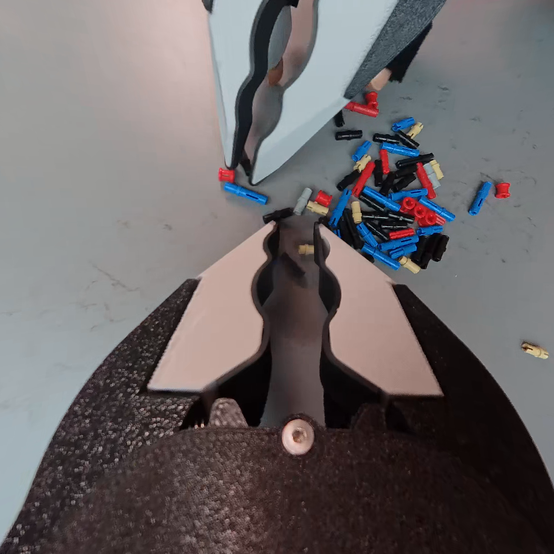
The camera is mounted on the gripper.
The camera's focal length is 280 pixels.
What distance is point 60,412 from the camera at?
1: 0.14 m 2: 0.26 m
1: 0.14 m
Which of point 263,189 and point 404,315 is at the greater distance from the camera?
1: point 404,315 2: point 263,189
2: point 263,189
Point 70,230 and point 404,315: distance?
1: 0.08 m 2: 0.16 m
2: 0.16 m
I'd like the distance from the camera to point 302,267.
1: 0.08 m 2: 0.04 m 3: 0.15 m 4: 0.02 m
3: 0.15 m
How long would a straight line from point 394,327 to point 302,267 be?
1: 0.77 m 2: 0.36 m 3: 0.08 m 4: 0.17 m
3: 0.08 m
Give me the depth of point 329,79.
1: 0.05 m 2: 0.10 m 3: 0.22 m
2: 0.10 m
